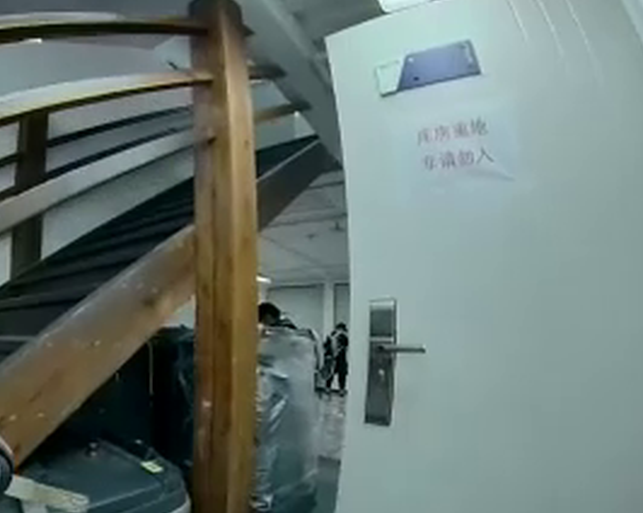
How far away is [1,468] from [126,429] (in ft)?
4.819

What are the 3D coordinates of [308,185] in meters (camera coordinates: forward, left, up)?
(2.374, 0.070, 0.430)

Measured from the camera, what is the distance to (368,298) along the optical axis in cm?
111.6

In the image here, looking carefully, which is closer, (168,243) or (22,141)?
(168,243)

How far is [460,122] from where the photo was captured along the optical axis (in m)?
1.105

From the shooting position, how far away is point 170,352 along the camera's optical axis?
159.7 centimetres

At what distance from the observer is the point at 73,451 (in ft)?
2.497

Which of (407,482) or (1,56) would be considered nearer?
(407,482)

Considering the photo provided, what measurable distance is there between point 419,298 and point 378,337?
0.152 metres

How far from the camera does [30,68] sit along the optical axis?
1874mm

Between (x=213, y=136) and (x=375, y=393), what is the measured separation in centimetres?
96.0

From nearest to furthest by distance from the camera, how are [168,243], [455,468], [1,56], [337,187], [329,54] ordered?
1. [455,468]
2. [168,243]
3. [329,54]
4. [1,56]
5. [337,187]

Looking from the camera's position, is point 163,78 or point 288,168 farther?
point 288,168

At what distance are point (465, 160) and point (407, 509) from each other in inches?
37.30

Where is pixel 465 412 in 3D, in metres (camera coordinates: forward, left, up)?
(0.955, -0.396, -0.373)

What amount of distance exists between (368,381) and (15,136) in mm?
2402

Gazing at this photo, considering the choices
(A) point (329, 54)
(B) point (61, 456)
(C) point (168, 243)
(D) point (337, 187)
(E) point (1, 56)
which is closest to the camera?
(B) point (61, 456)

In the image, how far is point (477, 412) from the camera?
3.097 feet

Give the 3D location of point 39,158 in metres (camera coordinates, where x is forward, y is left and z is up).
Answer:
(1.893, 1.652, 0.745)

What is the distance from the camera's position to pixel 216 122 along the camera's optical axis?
4.130ft

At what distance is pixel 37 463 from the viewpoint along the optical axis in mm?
637

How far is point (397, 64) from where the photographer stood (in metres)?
1.202

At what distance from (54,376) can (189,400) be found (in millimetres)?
1041
